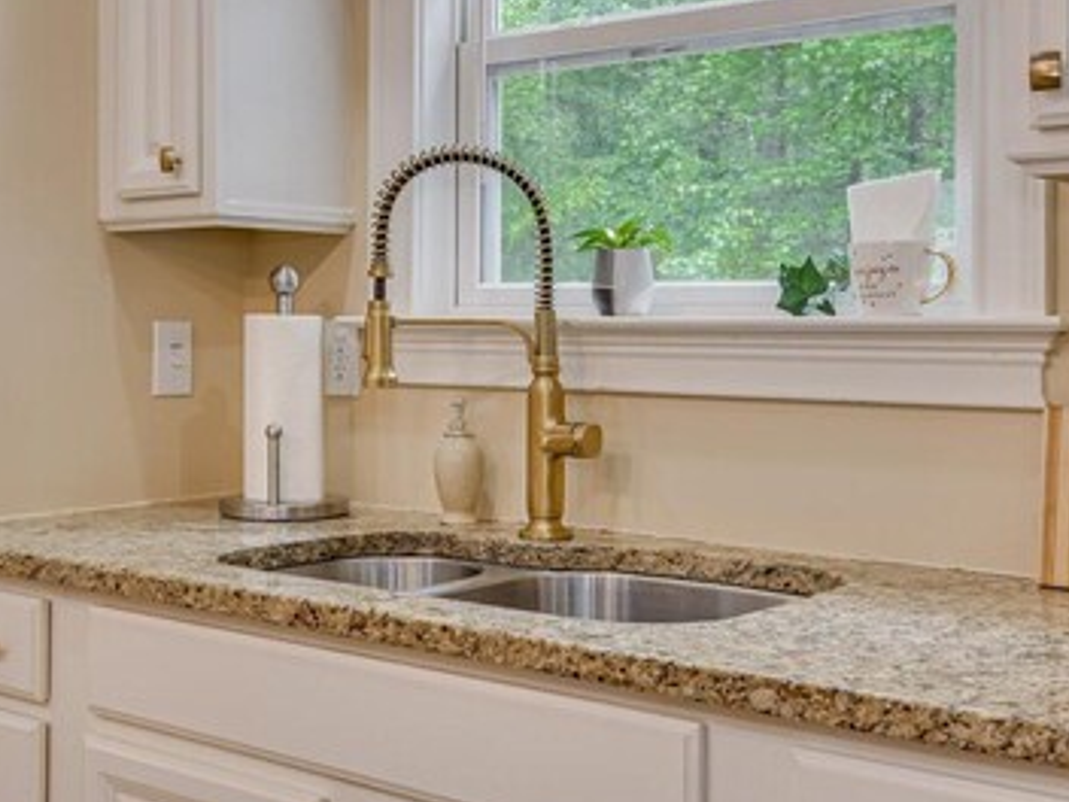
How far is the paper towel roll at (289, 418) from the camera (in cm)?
237.9
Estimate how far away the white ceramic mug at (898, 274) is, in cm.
190.2
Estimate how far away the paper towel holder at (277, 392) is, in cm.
235.5
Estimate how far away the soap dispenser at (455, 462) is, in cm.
228.5
